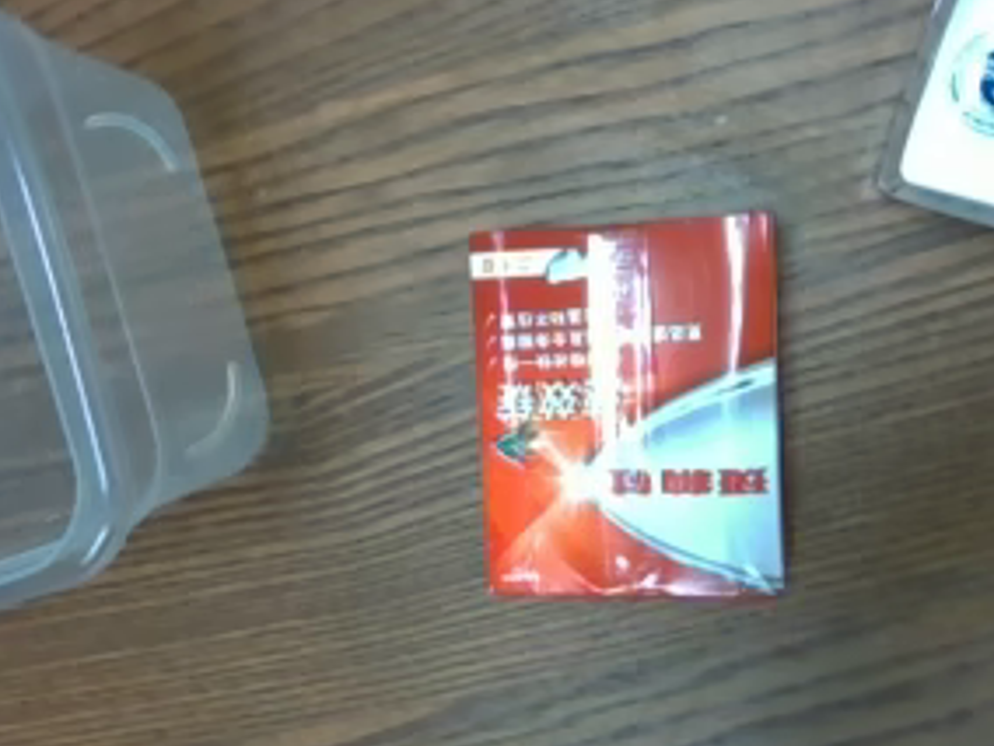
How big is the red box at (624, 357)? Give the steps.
Physical size ≈ 8.5 cm
Opposite edges: (621, 225), (632, 596)
Size in pixels = √((632 − 621)² + (596 − 225)²) = 371 px
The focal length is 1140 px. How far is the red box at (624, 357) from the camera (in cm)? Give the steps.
Depth = focal length × physical size ÷ size in pixels = 1140 × 8.5 ÷ 371 = 26.1 cm
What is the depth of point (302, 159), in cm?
30.8
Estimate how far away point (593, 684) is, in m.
0.299
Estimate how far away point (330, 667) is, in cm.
31.6
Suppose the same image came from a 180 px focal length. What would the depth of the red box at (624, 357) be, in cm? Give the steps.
Depth = focal length × physical size ÷ size in pixels = 180 × 8.5 ÷ 371 = 4.1 cm
